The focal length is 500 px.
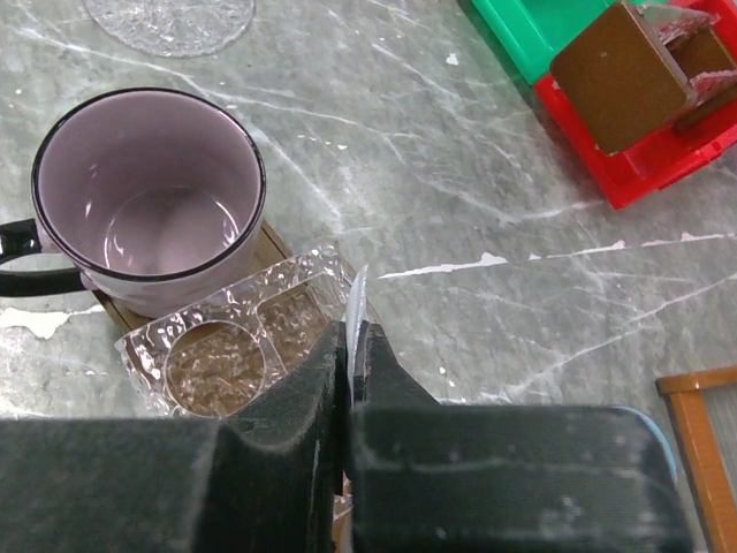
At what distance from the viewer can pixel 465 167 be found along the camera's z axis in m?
0.385

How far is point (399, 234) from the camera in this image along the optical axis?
0.353m

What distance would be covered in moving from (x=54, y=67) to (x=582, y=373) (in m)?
0.417

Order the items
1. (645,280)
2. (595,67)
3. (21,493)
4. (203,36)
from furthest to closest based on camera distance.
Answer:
(645,280)
(203,36)
(595,67)
(21,493)

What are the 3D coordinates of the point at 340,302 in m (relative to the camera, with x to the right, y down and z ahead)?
(-0.012, 0.011, 0.216)

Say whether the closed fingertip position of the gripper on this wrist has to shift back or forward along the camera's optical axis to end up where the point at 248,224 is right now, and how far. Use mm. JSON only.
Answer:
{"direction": "forward", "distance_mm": 59}

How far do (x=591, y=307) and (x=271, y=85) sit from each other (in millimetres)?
290

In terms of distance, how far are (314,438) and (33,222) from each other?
18.8 centimetres

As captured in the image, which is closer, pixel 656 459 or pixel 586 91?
pixel 656 459

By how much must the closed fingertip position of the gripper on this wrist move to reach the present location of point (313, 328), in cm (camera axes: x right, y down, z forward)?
(-2.0, 0.4, 6.2)

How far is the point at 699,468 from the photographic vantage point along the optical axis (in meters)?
0.333

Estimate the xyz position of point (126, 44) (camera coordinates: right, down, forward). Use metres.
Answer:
(-0.168, -0.161, 0.345)

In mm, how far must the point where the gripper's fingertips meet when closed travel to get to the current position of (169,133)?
155

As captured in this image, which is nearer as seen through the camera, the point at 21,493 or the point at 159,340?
the point at 21,493

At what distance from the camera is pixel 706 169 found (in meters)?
0.452

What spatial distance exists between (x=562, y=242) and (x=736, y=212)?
0.195 meters

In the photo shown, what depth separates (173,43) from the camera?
35.3 centimetres

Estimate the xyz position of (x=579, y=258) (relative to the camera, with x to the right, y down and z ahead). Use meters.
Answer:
(0.165, -0.014, 0.386)

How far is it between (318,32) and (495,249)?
0.218 meters

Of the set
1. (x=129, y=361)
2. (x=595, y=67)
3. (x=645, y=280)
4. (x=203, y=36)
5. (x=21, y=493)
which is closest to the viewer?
(x=21, y=493)

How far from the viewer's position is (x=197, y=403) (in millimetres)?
192

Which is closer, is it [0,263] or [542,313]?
[0,263]

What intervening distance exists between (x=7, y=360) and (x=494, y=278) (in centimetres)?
30.4

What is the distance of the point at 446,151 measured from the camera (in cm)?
38.5

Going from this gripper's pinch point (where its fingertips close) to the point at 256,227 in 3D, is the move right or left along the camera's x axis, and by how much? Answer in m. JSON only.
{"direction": "left", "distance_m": 0.044}

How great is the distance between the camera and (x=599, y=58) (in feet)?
1.027

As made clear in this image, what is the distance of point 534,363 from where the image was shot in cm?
34.9
